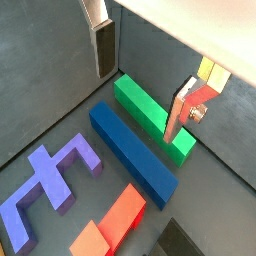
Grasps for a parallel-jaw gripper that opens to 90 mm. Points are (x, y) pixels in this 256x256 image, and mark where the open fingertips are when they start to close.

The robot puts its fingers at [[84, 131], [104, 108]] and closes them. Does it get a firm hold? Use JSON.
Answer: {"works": false, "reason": "off_balance"}

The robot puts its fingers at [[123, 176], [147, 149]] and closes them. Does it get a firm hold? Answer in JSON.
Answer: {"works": true}

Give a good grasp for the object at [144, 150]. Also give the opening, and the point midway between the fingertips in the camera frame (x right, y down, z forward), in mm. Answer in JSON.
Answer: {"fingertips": [[116, 170], [139, 137]], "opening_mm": 74, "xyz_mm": [7, 36, 314]}

